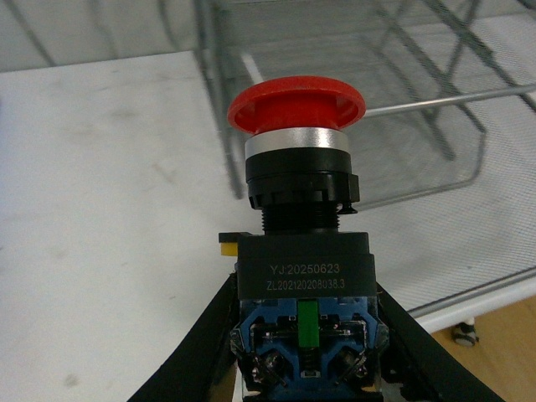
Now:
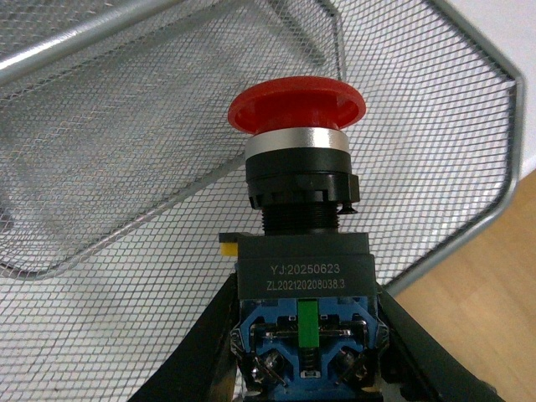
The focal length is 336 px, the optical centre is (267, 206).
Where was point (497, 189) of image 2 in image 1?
out of view
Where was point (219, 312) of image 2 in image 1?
on the gripper
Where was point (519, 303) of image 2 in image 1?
out of view
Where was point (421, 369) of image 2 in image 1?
on the gripper
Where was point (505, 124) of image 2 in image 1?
out of view
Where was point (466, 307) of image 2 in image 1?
out of view
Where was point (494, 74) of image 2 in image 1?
out of view
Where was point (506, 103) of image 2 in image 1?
out of view
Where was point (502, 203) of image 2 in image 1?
out of view
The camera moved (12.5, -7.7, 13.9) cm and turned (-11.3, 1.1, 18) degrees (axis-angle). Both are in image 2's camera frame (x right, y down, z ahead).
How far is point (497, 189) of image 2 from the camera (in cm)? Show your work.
Same point in image 1: out of view, so can't triangulate
Depth by eye ≈ 14.4 cm
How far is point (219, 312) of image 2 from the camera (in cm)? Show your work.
Same point in image 1: it moves with the camera, so can't triangulate
Depth by eye ≈ 8.0 cm
